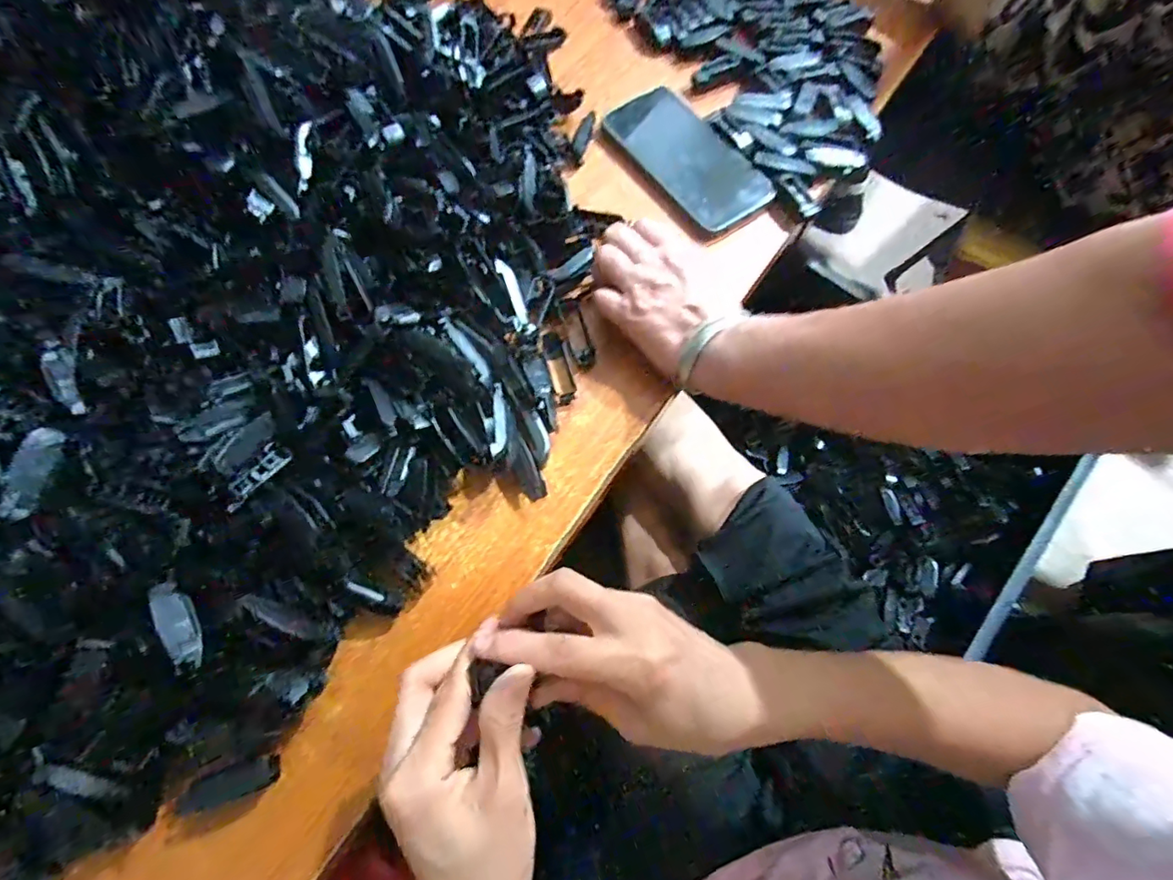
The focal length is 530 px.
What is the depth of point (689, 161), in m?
0.465
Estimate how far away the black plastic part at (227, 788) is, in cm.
30.6
